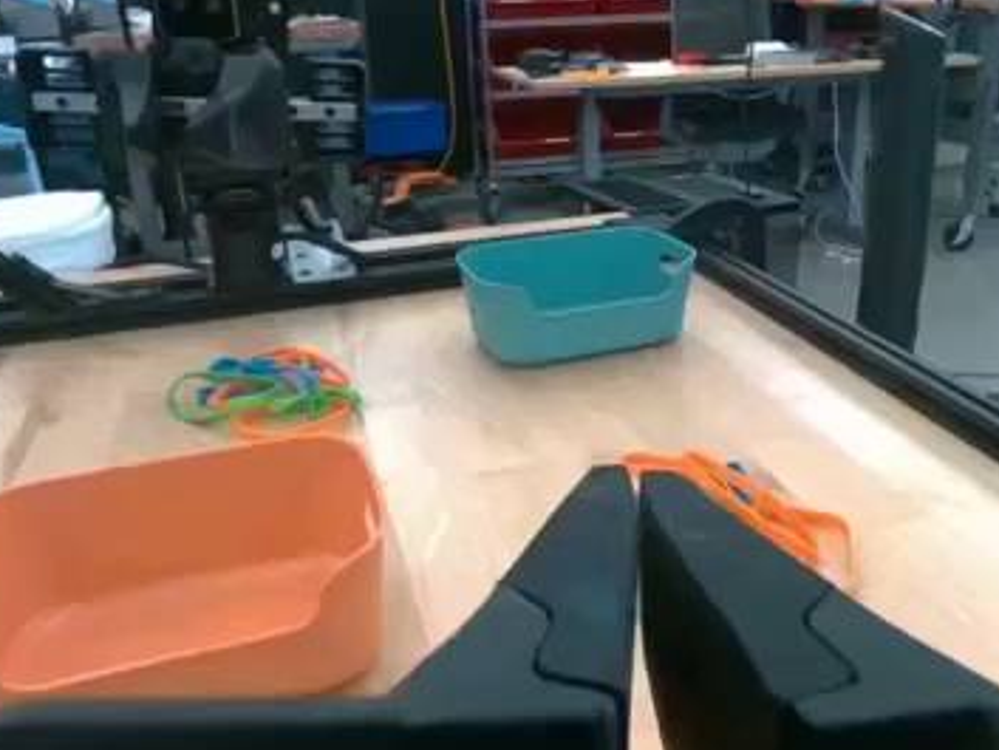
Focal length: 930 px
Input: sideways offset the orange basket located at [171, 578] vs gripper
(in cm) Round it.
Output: left: 17 cm
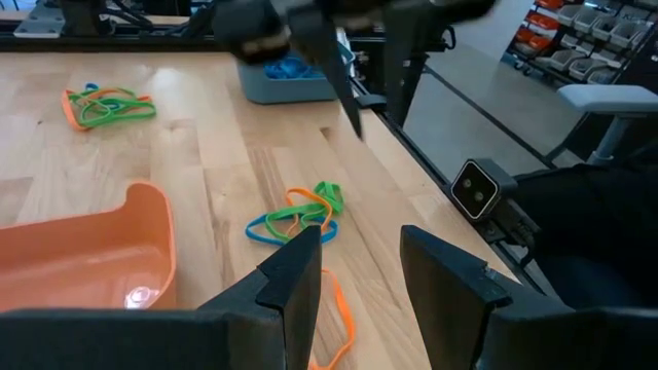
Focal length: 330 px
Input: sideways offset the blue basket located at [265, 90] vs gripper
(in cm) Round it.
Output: left: 9 cm
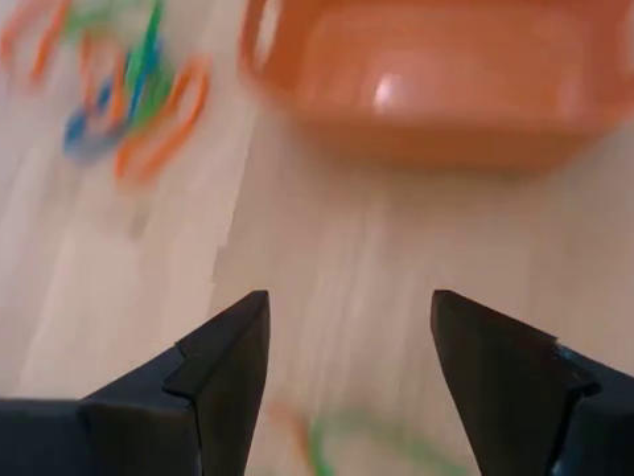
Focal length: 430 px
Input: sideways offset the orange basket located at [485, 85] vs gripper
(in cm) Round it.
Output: right: 7 cm
